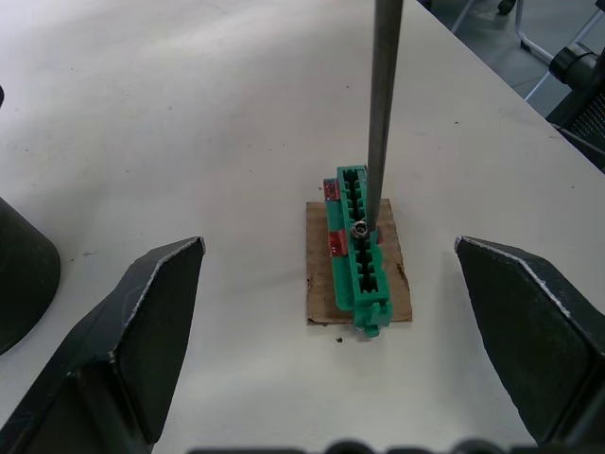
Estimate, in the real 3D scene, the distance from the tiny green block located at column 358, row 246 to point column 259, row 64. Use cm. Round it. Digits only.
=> 11
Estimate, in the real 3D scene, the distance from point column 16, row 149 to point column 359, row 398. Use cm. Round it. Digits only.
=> 16
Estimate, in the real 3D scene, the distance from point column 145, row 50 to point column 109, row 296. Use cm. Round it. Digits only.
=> 16
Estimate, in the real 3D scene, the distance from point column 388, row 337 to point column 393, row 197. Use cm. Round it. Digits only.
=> 5
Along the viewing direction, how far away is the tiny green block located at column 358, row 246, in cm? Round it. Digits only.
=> 9
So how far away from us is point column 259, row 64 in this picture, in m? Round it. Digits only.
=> 0.17
